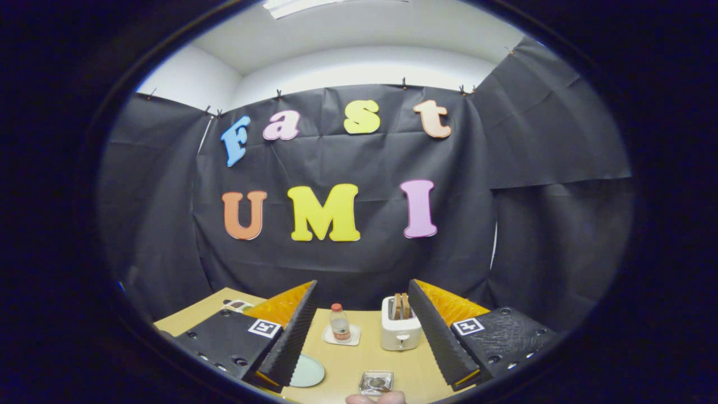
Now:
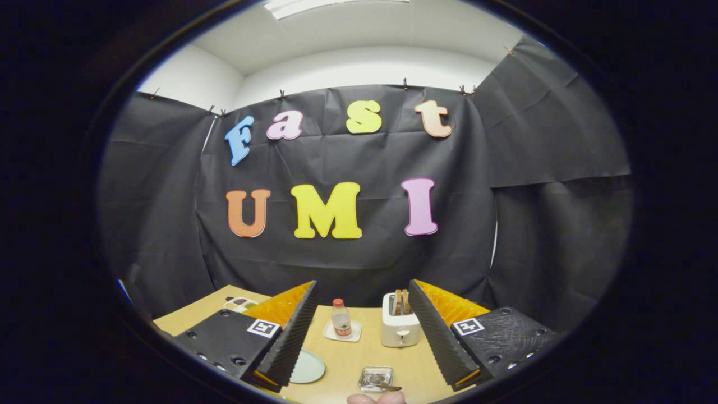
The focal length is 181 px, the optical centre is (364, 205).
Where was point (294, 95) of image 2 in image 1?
[291, 95]
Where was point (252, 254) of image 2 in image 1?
[249, 257]
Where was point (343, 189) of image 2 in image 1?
[340, 191]
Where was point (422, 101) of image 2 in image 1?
[421, 101]
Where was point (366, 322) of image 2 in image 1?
[365, 326]
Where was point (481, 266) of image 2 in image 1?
[481, 268]
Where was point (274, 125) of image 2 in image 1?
[270, 125]
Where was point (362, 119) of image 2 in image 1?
[360, 119]
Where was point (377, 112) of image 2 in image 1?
[375, 112]
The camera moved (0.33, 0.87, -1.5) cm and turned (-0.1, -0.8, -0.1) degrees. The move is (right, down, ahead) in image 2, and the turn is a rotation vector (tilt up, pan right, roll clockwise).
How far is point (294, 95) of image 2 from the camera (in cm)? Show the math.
In image 1: (291, 95)
Lens distortion: too large to triangulate
Depth by eye ≈ 85.6 cm
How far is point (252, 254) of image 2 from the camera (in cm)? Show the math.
In image 1: (249, 257)
Lens distortion: too large to triangulate
Depth by eye ≈ 81.7 cm
